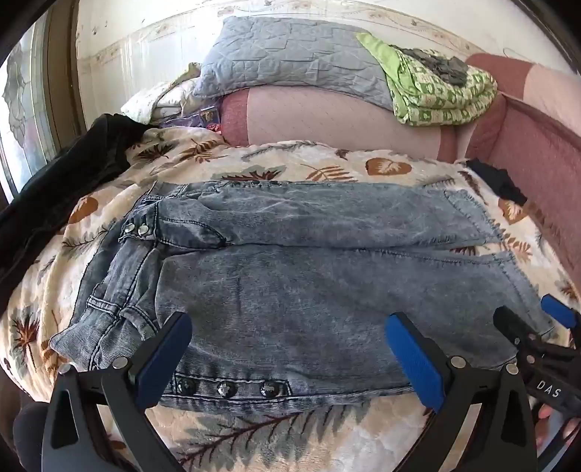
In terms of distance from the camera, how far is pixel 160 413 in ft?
0.391

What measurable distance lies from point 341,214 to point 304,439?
26.8 centimetres

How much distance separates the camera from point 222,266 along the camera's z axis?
23.9 cm

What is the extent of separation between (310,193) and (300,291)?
0.647ft

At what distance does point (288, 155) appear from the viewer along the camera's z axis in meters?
0.509

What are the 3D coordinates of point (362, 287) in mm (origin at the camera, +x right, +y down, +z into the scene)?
(75, 53, 225)

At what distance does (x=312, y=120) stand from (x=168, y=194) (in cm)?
44.3

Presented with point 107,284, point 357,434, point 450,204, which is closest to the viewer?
point 357,434

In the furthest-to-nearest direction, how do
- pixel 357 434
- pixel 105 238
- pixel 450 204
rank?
pixel 450 204
pixel 105 238
pixel 357 434

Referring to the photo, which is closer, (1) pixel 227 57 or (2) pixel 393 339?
(2) pixel 393 339

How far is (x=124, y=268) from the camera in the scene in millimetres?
202

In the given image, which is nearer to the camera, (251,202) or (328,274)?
(328,274)

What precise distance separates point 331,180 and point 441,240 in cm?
22.5

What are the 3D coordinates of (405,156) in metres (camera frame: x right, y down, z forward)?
(0.330, -0.232, 0.574)

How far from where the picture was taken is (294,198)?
348 millimetres

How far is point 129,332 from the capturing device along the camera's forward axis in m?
0.145

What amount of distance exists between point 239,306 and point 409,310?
0.167 meters

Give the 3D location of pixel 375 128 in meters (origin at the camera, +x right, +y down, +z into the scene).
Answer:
(0.246, -0.317, 0.583)

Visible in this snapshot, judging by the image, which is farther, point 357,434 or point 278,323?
point 278,323

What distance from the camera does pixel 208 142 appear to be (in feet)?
1.876

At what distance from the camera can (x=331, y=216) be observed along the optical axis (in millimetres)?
283

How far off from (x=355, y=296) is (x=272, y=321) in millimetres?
85

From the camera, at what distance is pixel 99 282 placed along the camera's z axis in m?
0.196
